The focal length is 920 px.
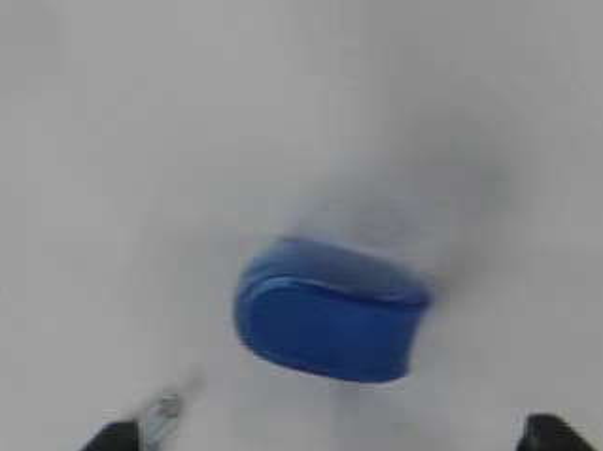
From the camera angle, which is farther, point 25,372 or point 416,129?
point 25,372

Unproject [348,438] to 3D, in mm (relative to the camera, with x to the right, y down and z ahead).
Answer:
(11, 51, 220)

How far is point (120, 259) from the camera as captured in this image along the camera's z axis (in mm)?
219

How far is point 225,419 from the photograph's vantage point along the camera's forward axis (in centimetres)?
22.3

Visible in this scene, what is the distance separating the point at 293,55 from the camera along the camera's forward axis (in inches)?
8.11

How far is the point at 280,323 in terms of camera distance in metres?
0.180

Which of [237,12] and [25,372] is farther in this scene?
[25,372]

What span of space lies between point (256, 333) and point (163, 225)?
0.154 ft

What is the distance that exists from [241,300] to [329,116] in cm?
5.0

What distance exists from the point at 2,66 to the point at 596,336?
148mm

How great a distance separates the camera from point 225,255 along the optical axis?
216mm

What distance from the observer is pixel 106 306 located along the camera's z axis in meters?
0.222

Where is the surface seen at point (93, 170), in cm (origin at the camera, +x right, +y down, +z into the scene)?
(-4.8, -1.3, 21.6)

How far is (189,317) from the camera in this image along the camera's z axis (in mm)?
220

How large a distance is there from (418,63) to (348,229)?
0.040 meters

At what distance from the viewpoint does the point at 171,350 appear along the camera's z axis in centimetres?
22.2

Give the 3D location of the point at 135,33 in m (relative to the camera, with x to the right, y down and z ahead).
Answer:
(-0.037, -0.043, 0.209)

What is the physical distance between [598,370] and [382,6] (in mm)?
96

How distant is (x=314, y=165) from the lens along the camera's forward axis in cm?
21.0

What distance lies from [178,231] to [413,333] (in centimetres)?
6.3
